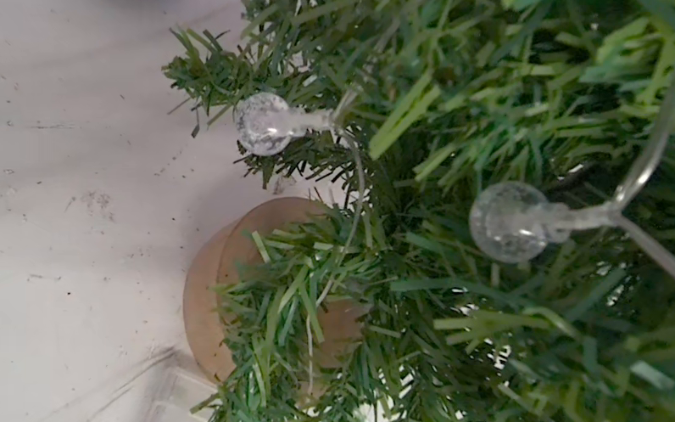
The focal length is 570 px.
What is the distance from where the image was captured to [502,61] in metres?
0.133

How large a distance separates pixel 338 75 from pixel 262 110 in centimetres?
3.1

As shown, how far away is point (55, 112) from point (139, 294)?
11.0 cm

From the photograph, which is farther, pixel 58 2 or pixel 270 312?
pixel 58 2

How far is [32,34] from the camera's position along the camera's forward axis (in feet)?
1.031

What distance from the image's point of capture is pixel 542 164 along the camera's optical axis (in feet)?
0.476

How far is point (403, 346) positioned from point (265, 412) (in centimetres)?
6.3

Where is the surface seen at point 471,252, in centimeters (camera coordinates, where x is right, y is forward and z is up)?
(3.2, 15.0, -1.0)

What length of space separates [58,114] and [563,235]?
0.281 metres

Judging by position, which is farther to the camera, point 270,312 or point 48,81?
point 48,81

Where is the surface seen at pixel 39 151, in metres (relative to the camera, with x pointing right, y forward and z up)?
(-0.168, 0.300, 0.031)

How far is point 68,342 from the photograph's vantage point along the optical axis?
0.935 ft

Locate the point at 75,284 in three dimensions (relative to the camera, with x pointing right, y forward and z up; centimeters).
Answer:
(-14.3, 29.4, -3.7)

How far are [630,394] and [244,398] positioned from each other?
12.7 cm

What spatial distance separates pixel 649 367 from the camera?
122 mm

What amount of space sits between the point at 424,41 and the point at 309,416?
0.126m

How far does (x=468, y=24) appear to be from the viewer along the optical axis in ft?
0.425

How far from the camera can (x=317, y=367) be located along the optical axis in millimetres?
210

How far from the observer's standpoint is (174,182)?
1.123 ft

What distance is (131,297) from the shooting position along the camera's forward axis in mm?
310
